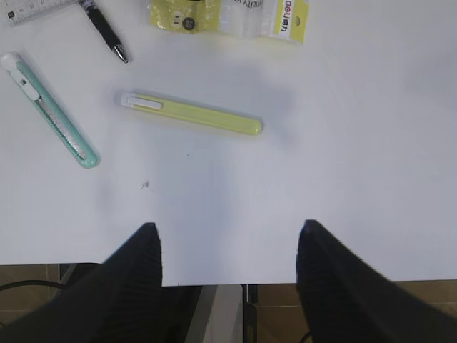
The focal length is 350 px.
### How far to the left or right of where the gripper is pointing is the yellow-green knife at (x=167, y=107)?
4.9 cm to the left.

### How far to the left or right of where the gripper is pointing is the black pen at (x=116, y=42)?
9.4 cm to the left.

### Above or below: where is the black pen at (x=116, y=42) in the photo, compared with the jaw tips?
Above.

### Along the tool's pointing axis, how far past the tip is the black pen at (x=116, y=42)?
Approx. 23.4 cm.

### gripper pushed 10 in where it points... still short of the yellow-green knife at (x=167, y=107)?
No.

